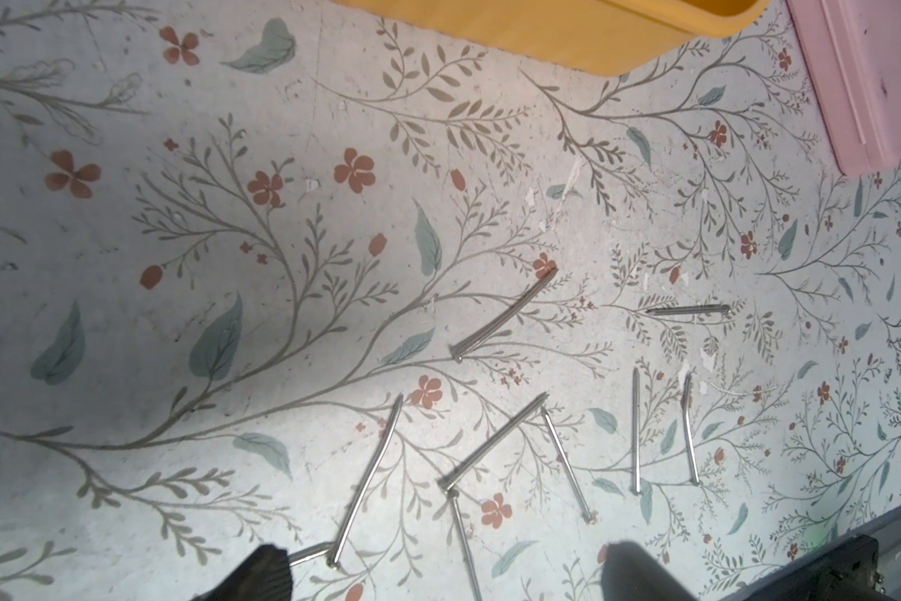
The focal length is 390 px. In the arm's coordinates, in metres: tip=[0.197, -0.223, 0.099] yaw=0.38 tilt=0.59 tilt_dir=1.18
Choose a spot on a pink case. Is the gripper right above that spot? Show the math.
Pink case: at (856, 28)
Spot straight below the gripper: (360, 453)
Offset right in the image: about 0.322 m
Offset up in the image: about 0.233 m
Image right, in the arm's axes = (cos(yaw), sin(yaw)) = (cos(0.38), sin(0.38)) = (0.929, 0.371)
Image up, in the arm's axes = (-sin(yaw), cos(yaw)) = (-0.371, 0.929)
Move = offset right * image right + offset up * image up = 0.322 * (0.929, 0.371) + 0.233 * (-0.371, 0.929) = (0.213, 0.336) m
Target = tip + move = (0.197, -0.223) + (0.213, 0.336) = (0.410, 0.113) m
Distance to move = sqrt(0.213^2 + 0.336^2) = 0.398 m
Lined up (within 0.02 m)? 0.398 >= 0.02, so no
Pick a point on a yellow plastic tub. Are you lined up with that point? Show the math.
Yellow plastic tub: at (600, 33)
Spot straight below the gripper: (360, 453)
Offset right in the image: about 0.092 m
Offset up in the image: about 0.165 m
Image right, in the arm's axes = (cos(yaw), sin(yaw)) = (cos(0.38), sin(0.38)) = (0.929, 0.371)
Image up, in the arm's axes = (-sin(yaw), cos(yaw)) = (-0.371, 0.929)
Move = offset right * image right + offset up * image up = 0.092 * (0.929, 0.371) + 0.165 * (-0.371, 0.929) = (0.024, 0.187) m
Target = tip + move = (0.197, -0.223) + (0.024, 0.187) = (0.221, -0.036) m
Distance to move = sqrt(0.024^2 + 0.187^2) = 0.189 m
Lined up (within 0.02 m)? 0.189 >= 0.02, so no
